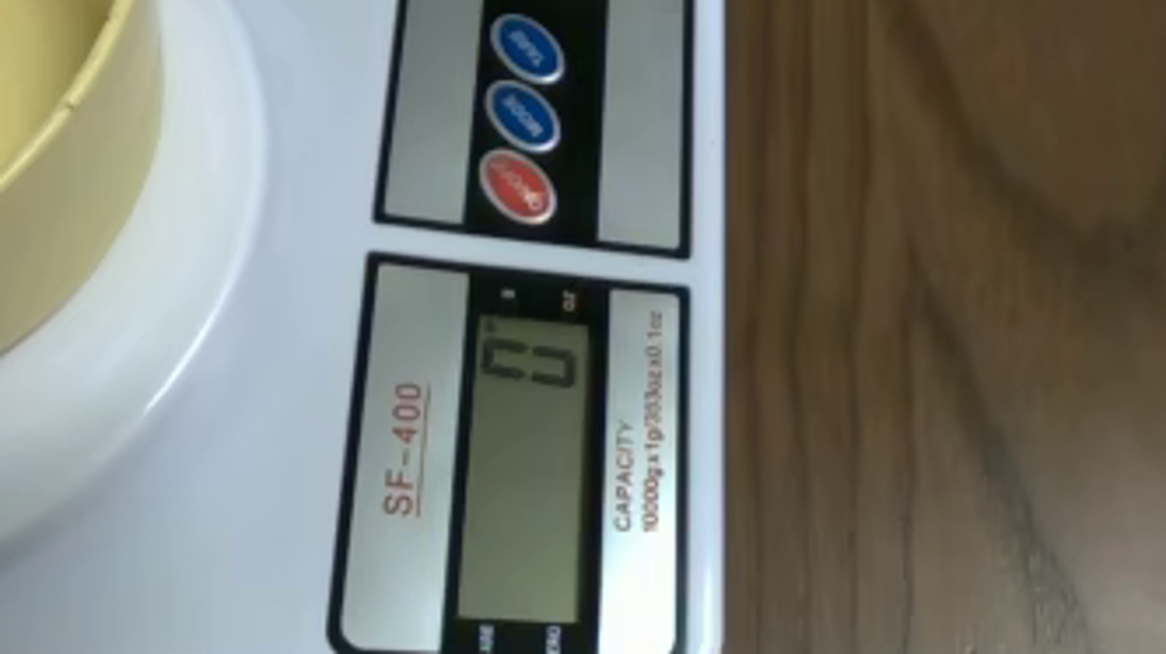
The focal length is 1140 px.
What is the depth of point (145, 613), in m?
0.169
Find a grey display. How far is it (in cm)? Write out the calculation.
Position in the image: (530, 351)
Opposite edges: (516, 622), (536, 322)
Size in the image = √((536 - 516)² + (622 - 322)²) = 301 px
Actual size ≈ 5.1 cm
Depth = focal length · actual size / size in the image = 1140 · 5.1 / 301 = 19.3 cm
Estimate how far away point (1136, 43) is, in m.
0.251
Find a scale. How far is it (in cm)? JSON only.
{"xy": [330, 470], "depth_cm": 18.0}
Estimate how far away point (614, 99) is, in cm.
21.3
